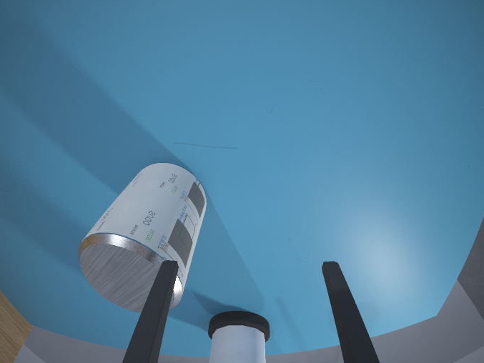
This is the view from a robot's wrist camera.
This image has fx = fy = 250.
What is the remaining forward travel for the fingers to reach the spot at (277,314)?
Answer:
11.0 centimetres
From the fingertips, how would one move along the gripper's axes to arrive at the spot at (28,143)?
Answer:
25.2 centimetres to the left; 2.3 centimetres up; 12.5 centimetres forward
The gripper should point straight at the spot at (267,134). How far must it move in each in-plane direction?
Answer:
1.5 centimetres to the right; 2.1 centimetres up
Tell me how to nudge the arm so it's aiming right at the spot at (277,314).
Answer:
4.0 centimetres to the right; 23.2 centimetres down
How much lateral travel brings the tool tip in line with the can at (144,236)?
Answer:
5.9 centimetres to the left
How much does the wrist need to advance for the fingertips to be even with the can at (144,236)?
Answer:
2.2 centimetres
